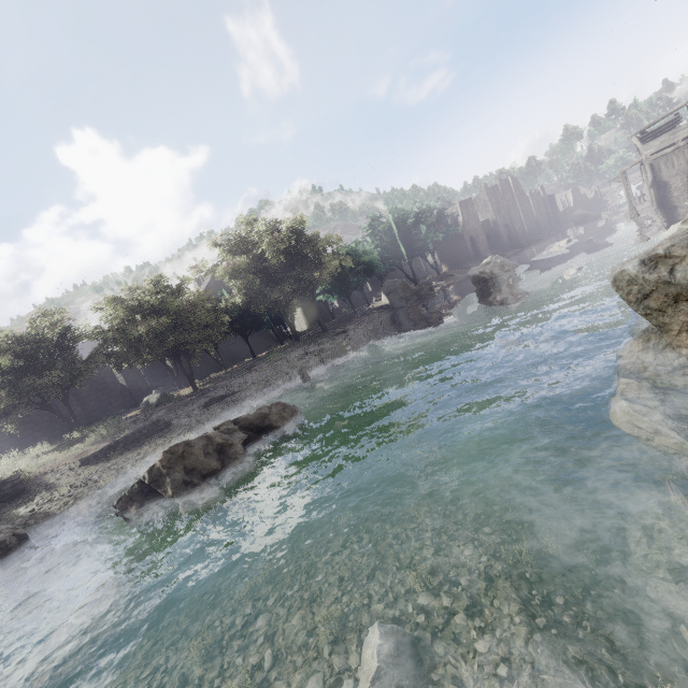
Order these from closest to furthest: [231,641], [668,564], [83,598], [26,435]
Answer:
[668,564] < [231,641] < [83,598] < [26,435]

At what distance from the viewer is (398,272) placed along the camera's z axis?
6662cm

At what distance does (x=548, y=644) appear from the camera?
12.6 ft

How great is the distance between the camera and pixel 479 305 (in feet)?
80.8

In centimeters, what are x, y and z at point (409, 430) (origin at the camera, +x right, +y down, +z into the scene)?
(207, 276, 1095)

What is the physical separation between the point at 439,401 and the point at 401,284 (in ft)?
84.2

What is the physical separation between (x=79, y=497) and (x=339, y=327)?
2487 cm

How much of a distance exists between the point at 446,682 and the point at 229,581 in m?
4.96

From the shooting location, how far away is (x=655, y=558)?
196 inches

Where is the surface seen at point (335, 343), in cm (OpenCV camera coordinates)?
(-65, -4, 2783)

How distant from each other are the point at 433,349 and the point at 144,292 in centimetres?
1831

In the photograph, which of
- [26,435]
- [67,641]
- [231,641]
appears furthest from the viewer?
[26,435]

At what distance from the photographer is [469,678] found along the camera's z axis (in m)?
3.74

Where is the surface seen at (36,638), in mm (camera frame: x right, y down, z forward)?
(-6981, 6664, 7797)

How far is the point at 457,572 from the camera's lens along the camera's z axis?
5.11 meters

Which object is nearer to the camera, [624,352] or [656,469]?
[656,469]

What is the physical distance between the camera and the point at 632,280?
6762 millimetres

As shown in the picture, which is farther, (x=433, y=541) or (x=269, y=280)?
(x=269, y=280)

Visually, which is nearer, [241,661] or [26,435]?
[241,661]

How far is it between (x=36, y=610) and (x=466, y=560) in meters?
10.2

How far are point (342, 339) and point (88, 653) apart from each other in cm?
2377

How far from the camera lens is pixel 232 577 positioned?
23.5ft

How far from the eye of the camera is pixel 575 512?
6.03 metres
